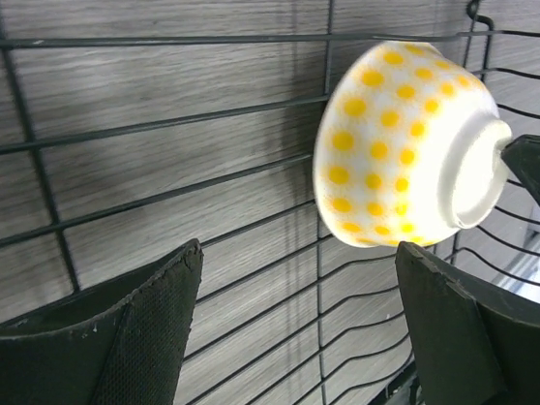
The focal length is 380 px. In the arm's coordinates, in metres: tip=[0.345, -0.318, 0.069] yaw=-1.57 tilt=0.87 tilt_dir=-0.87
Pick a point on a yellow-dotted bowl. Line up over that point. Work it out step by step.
Yellow-dotted bowl: at (409, 168)
Where the gripper would land: (229, 208)
Error right in the image ≈ 0.051 m
Error up in the image ≈ 0.024 m
Image right, in the arm's axes = (cos(yaw), sin(yaw)) = (cos(-1.57), sin(-1.57)) = (0.001, -1.000)
Image up, in the arm's axes = (-sin(yaw), cos(yaw)) = (1.000, 0.001)
Move = error right * image right + error up * image up = 0.051 * (0.001, -1.000) + 0.024 * (1.000, 0.001) = (0.024, -0.051) m
New position = tip + move = (0.345, -0.318) + (0.024, -0.051) = (0.369, -0.369) m
Distance to move = sqrt(0.024^2 + (-0.051)^2) = 0.056 m
Already lined up (within 0.02 m)? 0.056 >= 0.02, so no
